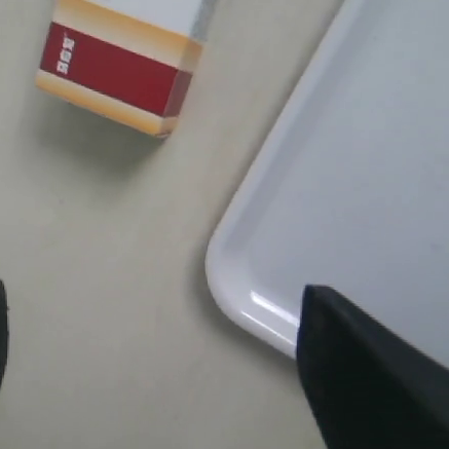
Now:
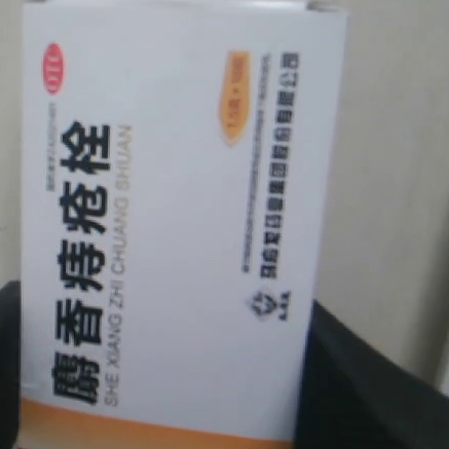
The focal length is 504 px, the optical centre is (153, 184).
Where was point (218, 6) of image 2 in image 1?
out of view
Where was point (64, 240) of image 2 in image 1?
out of view
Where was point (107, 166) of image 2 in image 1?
out of view
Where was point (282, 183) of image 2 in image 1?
out of view
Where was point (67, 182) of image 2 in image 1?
out of view
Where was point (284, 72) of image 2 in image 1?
out of view
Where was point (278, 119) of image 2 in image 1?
out of view
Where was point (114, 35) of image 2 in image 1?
out of view
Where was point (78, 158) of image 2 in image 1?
out of view
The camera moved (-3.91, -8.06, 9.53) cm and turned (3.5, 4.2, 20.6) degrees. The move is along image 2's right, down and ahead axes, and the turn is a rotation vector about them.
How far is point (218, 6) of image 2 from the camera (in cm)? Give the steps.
In image 1: out of view, so can't triangulate
Depth by eye ≈ 8.7 cm
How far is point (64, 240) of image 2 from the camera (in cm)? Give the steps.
In image 1: out of view, so can't triangulate
Depth by eye ≈ 9.9 cm
